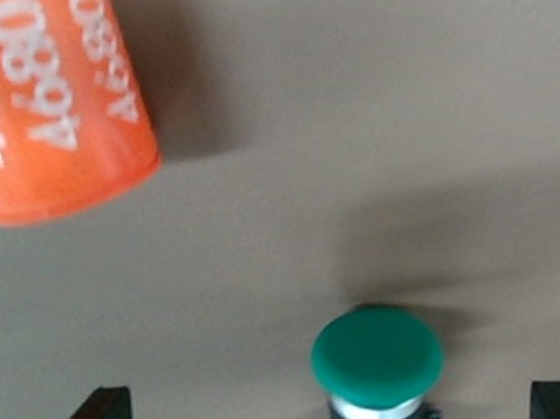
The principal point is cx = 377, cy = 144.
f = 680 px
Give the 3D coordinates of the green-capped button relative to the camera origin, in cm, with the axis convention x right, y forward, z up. (0.0, 19.6, -6.1)
